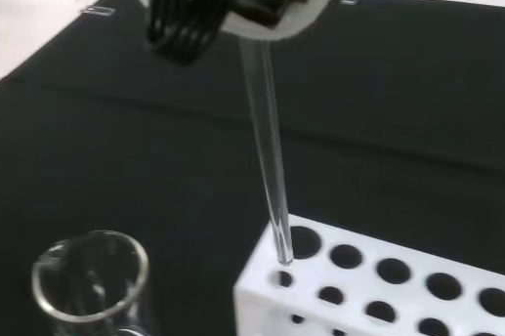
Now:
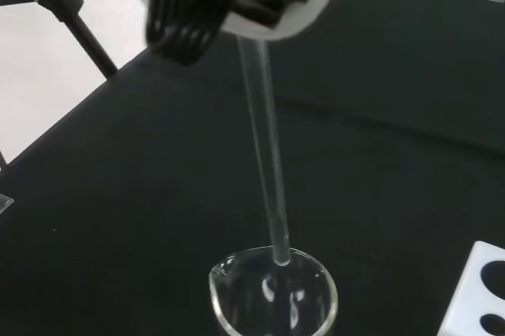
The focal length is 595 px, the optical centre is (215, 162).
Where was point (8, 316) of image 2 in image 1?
out of view
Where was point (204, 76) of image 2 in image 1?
[75, 87]
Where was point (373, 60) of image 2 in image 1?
[232, 62]
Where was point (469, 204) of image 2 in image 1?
[303, 185]
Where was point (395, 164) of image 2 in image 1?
[243, 155]
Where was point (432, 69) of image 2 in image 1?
[283, 68]
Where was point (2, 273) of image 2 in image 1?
out of view
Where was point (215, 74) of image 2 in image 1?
[86, 84]
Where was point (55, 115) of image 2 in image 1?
out of view
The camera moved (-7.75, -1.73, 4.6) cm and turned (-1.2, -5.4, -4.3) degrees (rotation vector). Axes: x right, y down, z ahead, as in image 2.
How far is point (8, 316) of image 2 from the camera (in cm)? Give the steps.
Same point in image 1: out of view, so can't triangulate
Depth: about 44.8 cm
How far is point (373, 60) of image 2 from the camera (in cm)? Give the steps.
Same point in image 1: (232, 62)
Lens distortion: small
With the camera's turn undone = (232, 62) rotated by (1.2, 5.4, 4.3) degrees = (297, 52)
Parallax in x = 297 - 373 = -76 px
Pixels from centre = 297 - 215 = 82 px
Depth = (focal length * move right - pixels from centre * move ahead) / parallax = (595 * (-7.75) - 82 * 4.6) / (-76) = (-4611.25 - 377.2) / (-76) = -4988.45 / (-76) = 65.6 cm
